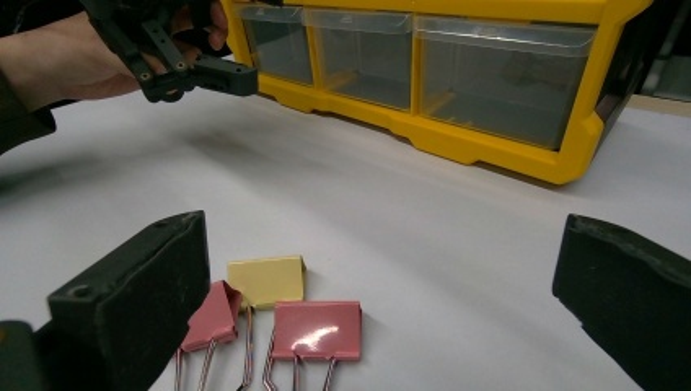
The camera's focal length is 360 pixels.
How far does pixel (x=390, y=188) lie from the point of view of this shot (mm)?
Approximately 268 mm.
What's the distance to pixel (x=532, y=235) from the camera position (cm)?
About 21.5 cm from the camera.
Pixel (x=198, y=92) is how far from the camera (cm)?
Pixel (x=198, y=92) sits about 48.8 cm away.
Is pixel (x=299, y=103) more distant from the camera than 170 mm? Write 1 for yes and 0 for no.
1
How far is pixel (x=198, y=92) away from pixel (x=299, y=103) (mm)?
It's about 184 mm.
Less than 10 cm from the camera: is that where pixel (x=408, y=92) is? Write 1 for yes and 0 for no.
0
